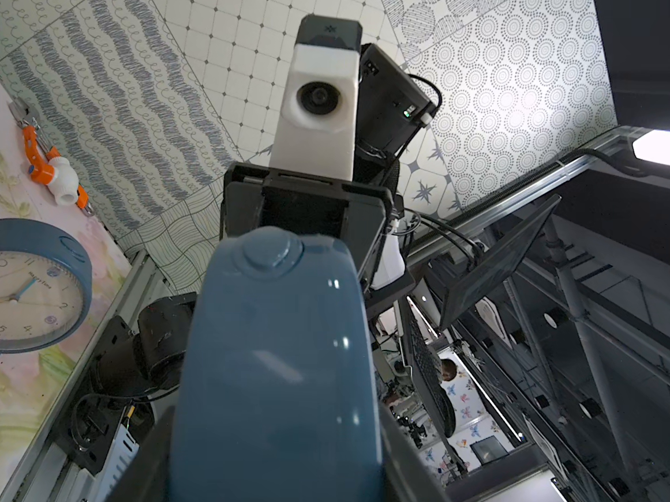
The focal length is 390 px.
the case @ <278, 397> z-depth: 7.7 centimeters
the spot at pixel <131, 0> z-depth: 56.2 centimeters
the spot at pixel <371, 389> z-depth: 8.4 centimeters
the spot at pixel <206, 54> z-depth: 61.8 centimeters
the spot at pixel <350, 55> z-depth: 17.0 centimeters
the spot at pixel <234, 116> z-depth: 66.9 centimeters
